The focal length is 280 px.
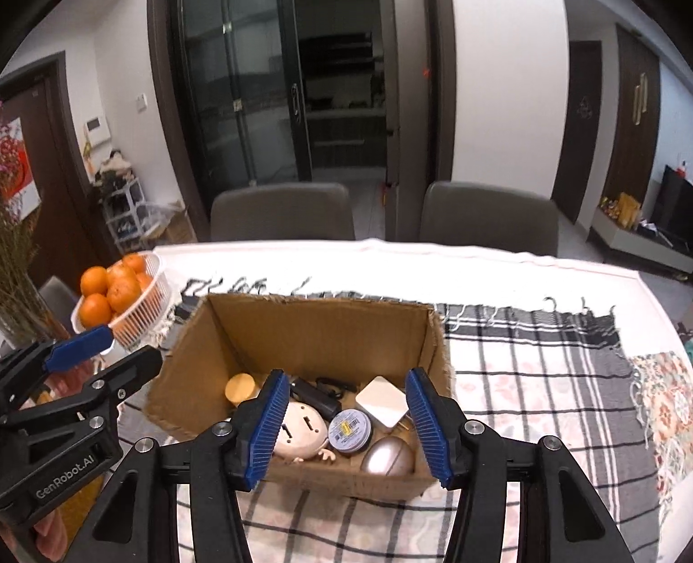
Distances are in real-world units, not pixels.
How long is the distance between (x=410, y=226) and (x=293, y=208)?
1233 mm

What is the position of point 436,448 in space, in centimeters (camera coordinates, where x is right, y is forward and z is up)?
(2.8, 7.2, -5.1)

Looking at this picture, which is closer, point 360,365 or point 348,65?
point 360,365

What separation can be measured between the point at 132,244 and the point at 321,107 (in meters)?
2.63

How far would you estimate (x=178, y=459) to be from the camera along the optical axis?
60mm

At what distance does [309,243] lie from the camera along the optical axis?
61.4cm

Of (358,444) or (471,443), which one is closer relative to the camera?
(471,443)

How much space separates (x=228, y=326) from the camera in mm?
292

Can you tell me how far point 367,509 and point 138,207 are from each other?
193.3 cm

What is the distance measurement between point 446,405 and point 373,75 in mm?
3612

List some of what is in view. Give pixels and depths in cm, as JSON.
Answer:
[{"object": "white square block", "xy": [382, 400], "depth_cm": 28.2}, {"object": "black adapter", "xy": [315, 393], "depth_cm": 29.7}, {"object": "table", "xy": [477, 272], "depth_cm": 50.2}, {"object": "open cardboard box", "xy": [323, 326], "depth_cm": 26.8}, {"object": "checked cloth", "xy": [544, 366], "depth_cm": 32.4}, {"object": "blue-rimmed tin", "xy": [349, 430], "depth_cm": 26.2}]

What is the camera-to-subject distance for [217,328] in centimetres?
28.4

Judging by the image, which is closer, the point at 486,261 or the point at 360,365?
the point at 360,365

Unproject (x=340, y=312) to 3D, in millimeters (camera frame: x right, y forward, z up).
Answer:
(-5, 252, -28)

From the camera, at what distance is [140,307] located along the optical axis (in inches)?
15.78

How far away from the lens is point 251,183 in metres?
1.54

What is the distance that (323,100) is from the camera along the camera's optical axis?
2922 millimetres

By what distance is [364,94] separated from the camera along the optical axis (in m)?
2.83
